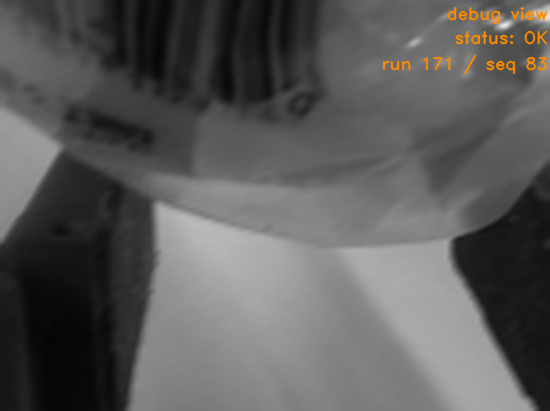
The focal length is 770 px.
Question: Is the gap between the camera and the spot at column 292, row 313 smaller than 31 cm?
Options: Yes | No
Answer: Yes

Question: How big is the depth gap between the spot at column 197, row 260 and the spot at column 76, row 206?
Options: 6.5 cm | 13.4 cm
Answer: 6.5 cm

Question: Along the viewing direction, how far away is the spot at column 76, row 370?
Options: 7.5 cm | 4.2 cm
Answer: 7.5 cm

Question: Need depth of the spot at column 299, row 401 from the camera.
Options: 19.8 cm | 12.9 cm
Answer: 12.9 cm

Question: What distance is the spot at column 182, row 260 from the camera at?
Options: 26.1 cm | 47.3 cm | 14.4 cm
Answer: 14.4 cm

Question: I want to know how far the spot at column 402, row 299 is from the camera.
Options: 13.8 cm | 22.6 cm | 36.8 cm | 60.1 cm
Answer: 13.8 cm

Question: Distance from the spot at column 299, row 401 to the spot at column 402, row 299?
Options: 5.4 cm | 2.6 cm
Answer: 2.6 cm

